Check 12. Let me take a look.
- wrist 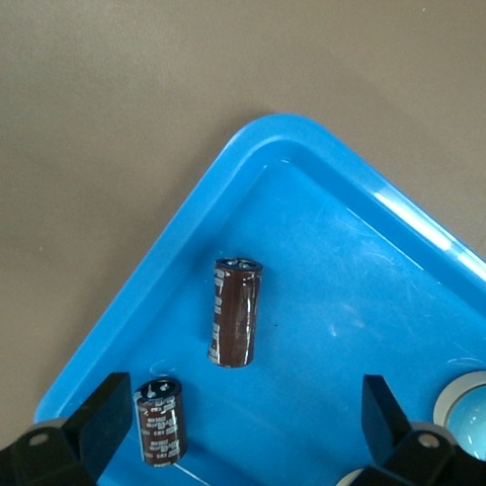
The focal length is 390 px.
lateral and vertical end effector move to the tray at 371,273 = Right by 75 millimetres, then up by 37 millimetres
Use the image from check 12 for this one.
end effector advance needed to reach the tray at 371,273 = 93 millimetres
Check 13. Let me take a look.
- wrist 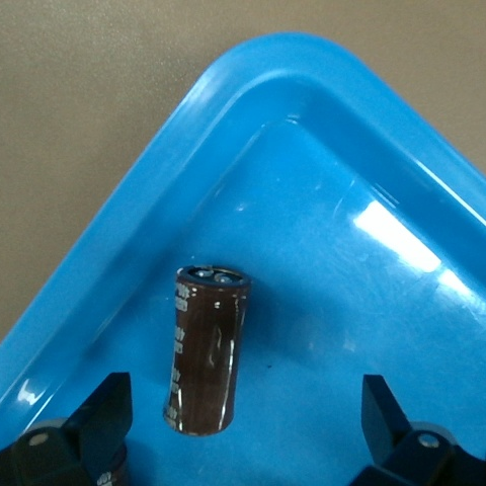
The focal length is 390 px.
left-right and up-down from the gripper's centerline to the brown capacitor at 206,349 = Left by 13 millimetres, then up by 27 millimetres
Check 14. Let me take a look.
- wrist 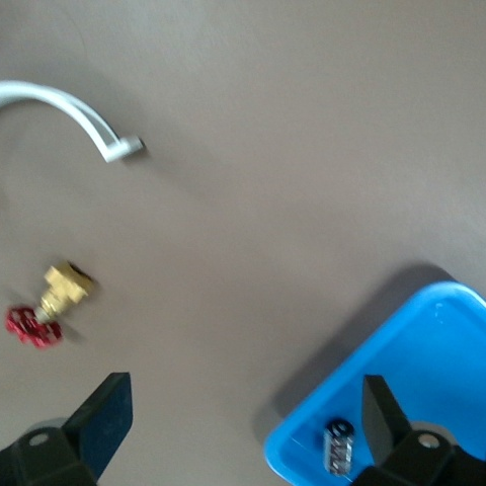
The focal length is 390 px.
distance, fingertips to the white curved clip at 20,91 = 300 millimetres
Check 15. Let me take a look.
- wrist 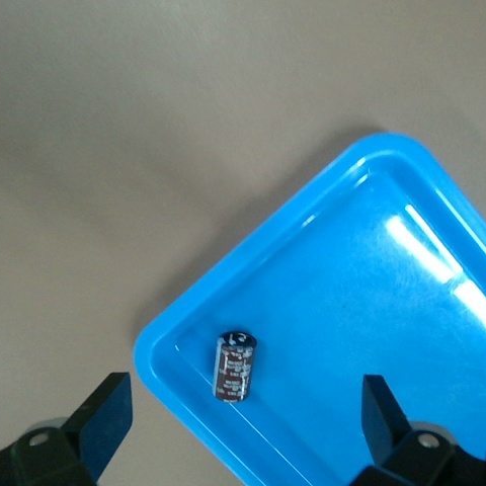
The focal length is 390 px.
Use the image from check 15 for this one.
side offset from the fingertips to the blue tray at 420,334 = Right by 126 millimetres
